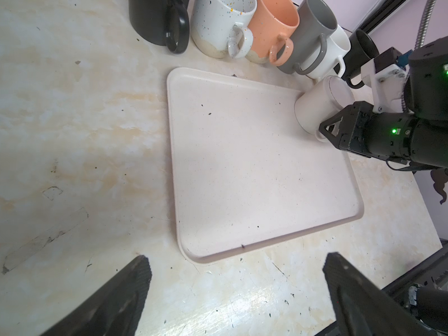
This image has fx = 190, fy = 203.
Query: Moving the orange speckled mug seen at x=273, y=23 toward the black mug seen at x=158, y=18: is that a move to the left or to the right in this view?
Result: Left.
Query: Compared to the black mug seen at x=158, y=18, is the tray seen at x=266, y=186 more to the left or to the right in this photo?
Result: Right.
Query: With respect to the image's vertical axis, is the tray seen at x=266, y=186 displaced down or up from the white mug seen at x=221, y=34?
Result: Down.
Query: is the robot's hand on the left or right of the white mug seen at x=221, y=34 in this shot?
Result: Right.
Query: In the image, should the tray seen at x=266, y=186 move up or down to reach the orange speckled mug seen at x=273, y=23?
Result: Up.
